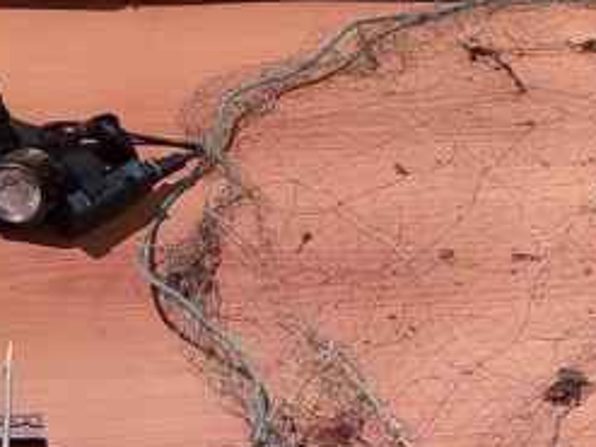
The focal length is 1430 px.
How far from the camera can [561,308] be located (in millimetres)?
1469

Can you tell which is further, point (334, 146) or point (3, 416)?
point (334, 146)

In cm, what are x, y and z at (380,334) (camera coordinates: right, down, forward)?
(8, 11, 147)

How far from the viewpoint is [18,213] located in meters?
1.56

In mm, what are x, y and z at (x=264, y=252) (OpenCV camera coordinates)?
(-36, 31, 1549)

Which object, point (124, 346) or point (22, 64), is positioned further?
point (22, 64)

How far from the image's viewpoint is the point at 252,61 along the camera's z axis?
1.74 meters

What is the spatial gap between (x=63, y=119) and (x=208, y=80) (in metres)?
0.18

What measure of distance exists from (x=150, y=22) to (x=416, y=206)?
46cm

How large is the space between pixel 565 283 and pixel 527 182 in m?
0.15

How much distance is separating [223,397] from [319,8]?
58cm

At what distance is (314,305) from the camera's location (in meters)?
1.50

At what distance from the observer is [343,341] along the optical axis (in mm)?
1468

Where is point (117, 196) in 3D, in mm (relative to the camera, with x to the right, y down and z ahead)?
(-196, -29, 1574)

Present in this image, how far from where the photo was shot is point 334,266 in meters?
1.53

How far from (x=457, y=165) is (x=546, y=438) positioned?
1.19 feet

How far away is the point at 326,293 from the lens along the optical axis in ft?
4.95

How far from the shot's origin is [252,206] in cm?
159

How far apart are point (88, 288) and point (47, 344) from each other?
0.08 m

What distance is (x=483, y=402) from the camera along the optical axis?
141 centimetres

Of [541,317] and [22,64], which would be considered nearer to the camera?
[541,317]
